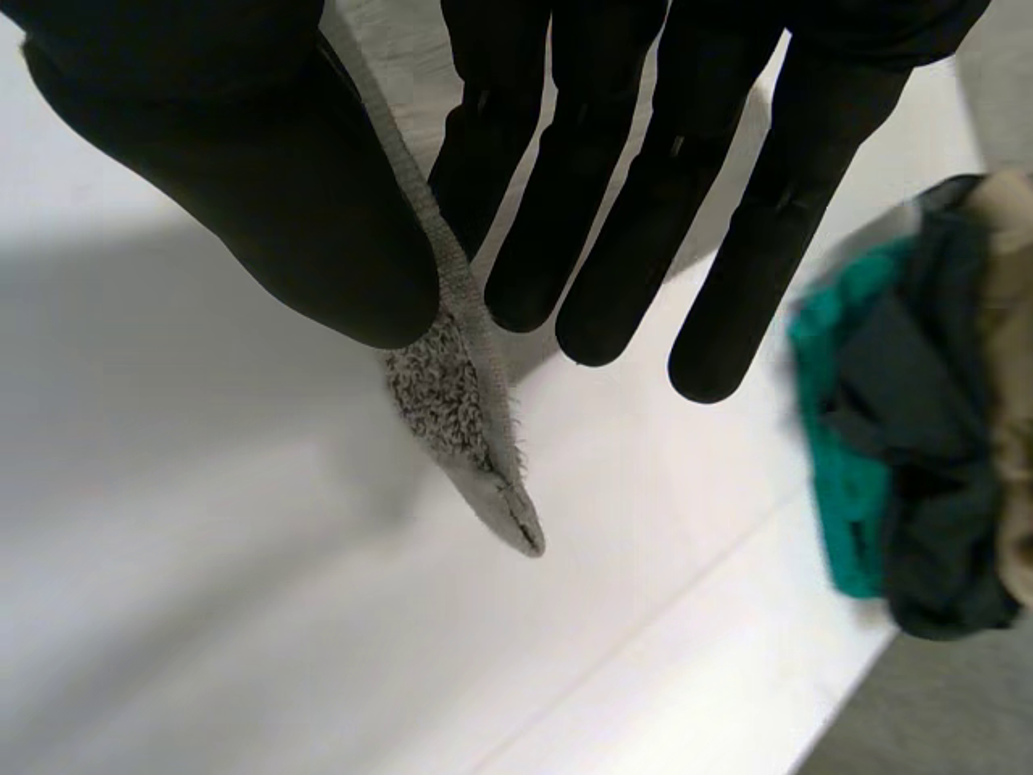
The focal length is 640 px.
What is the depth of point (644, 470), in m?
0.305
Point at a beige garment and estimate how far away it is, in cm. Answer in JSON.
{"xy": [1003, 201], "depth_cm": 29.9}
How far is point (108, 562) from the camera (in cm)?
18.1
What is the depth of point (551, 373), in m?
0.279
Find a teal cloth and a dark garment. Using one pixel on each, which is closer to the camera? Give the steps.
Teal cloth: pixel (851, 483), depth ≈ 36.3 cm
Dark garment: pixel (909, 407), depth ≈ 31.3 cm
Comparison: 31.3 < 36.3
Closer: dark garment
